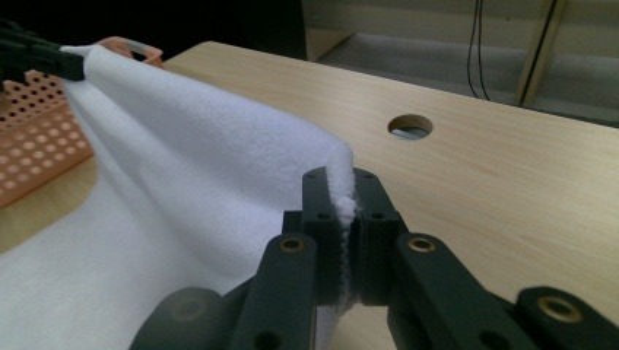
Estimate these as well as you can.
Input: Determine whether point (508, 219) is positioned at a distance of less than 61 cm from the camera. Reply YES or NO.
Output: YES
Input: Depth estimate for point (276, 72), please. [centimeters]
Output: 52.9 cm
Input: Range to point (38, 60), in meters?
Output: 0.284 m
